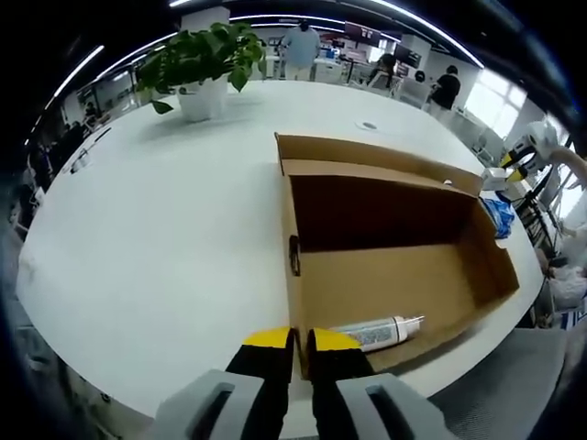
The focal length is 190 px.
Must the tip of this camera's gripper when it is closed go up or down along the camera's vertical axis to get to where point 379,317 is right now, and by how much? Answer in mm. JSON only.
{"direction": "down", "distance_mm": 34}

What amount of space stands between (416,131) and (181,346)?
32.96 inches

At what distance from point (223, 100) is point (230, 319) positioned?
1.764ft

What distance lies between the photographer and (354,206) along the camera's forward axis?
192 mm

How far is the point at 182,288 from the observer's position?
0.182m

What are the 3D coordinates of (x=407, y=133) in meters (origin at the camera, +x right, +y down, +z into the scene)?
(0.345, -0.349, 0.499)

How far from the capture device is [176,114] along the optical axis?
0.451m

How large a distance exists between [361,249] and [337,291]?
0.065 meters

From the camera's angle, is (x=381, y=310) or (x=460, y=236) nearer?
(x=381, y=310)

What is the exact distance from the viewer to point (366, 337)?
148 millimetres

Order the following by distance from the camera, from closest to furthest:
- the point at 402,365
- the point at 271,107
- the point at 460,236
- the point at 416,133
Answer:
the point at 402,365, the point at 460,236, the point at 271,107, the point at 416,133

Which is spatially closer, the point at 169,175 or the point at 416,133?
the point at 169,175

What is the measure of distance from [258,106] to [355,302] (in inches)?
22.49

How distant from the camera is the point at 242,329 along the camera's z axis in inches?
6.67

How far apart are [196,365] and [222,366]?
0.028m

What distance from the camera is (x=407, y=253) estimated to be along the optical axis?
0.774 ft

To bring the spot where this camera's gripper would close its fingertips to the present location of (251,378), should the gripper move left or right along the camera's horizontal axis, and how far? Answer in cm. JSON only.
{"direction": "left", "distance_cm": 1.7}

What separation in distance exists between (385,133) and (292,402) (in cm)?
60.9

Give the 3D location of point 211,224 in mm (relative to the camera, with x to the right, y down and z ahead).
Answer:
(-119, -20, 231)

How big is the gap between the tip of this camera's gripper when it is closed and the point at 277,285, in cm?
7.8

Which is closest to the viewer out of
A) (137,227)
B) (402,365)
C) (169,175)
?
(402,365)

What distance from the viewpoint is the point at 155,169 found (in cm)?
28.6

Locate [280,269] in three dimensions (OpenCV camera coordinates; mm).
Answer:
(-25, 33, 209)

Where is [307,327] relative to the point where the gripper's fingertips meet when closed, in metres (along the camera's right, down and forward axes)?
(0.007, 0.036, 0.050)

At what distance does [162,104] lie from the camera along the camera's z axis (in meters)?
0.339

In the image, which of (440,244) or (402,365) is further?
(440,244)

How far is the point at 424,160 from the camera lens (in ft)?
1.033
